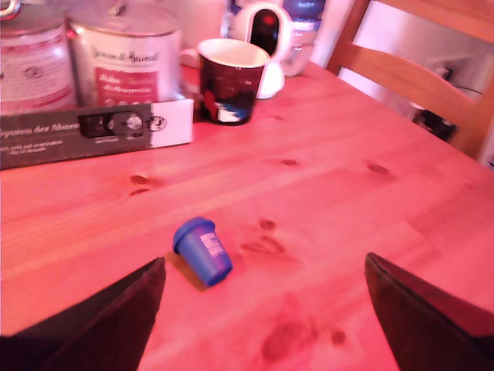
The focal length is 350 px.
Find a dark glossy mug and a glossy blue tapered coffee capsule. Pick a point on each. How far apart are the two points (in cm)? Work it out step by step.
Dark glossy mug: at (232, 63), depth ≈ 41.4 cm
Glossy blue tapered coffee capsule: at (196, 241), depth ≈ 25.0 cm
Difference in the image plane ≈ 18.7 cm
Depth difference = 41.4 - 25.0 = 16.4 cm
Straight-line distance = √(difference in the image plane² + depth difference²) = √(18.7² + 16.4²) = 24.9 cm
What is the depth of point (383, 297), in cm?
11.0
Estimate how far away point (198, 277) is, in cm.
25.1
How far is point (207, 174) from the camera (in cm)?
35.9
